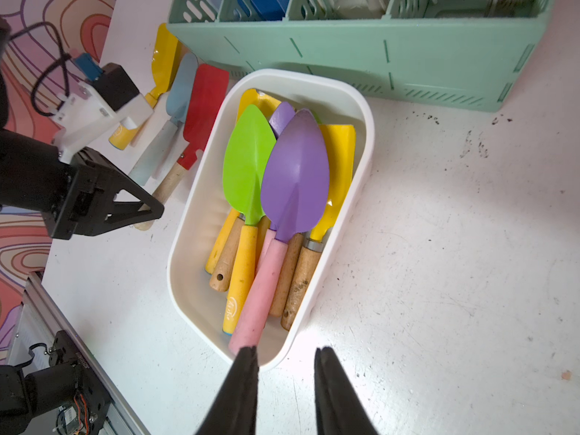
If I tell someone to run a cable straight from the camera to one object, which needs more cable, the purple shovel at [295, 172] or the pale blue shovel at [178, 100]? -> the pale blue shovel
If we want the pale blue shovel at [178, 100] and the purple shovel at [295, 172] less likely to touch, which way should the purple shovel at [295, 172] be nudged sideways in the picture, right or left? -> right
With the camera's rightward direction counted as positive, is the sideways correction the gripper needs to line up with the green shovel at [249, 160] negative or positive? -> negative
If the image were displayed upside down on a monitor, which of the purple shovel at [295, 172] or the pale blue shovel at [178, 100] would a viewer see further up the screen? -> the purple shovel
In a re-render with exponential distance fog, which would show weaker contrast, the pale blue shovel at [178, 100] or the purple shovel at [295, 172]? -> the pale blue shovel
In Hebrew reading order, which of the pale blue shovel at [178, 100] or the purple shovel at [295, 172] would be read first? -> the purple shovel
